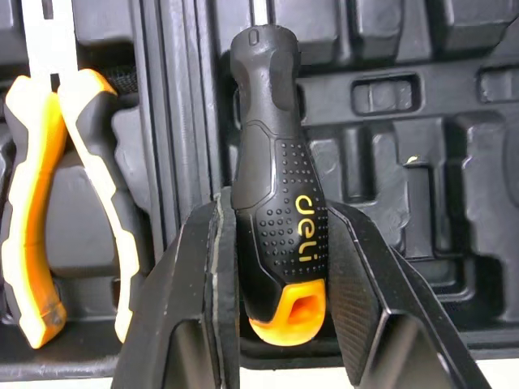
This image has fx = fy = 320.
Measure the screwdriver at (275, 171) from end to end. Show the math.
Actual size ≈ 9.1 cm
Opposite edges: (262, 25), (292, 345)
Apparent size = √((292 - 262)² + (345 - 25)²) = 321 px
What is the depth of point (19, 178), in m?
0.111
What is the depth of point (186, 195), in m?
0.103
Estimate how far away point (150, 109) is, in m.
0.103
